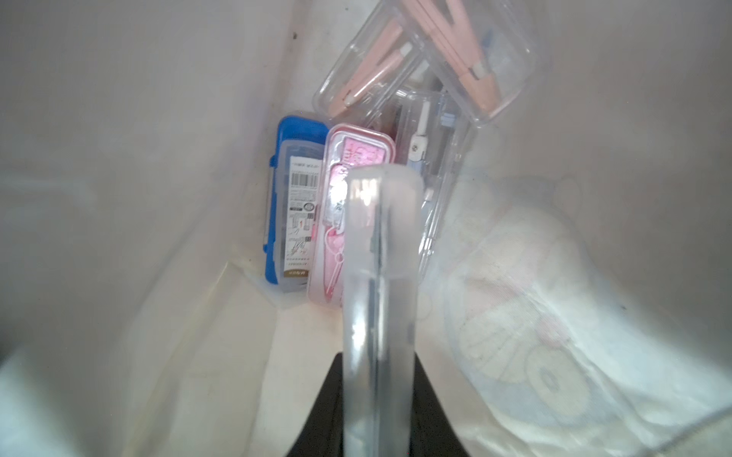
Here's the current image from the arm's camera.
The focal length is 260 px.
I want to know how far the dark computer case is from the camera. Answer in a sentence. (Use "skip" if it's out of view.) skip
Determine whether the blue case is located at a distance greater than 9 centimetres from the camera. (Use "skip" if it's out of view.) Yes.
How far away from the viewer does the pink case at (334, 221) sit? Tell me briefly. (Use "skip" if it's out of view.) 19.6 centimetres or so.
